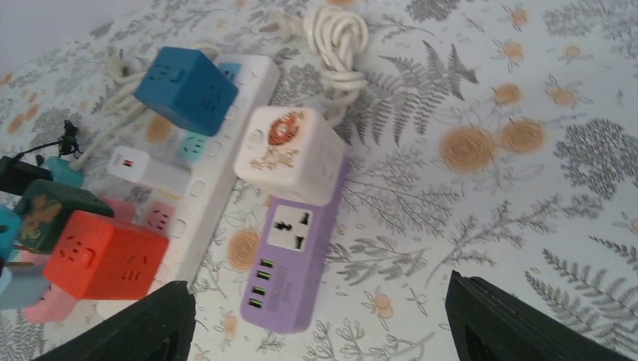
Q: Sideways adjustment for the white power strip in millimeters?
A: Left: 127 mm.
Q: In this wrist-cam shot, is the dark green cube plug right of the fingers? Write 1 for yes and 0 for no.
A: 0
Q: How far must you still advance to be level with the white power strip in millimeters?
A: 233 mm.
Q: Along the approach axis only, how far from the fingertips to the dark green cube plug in millimeters?
A: 180 mm.
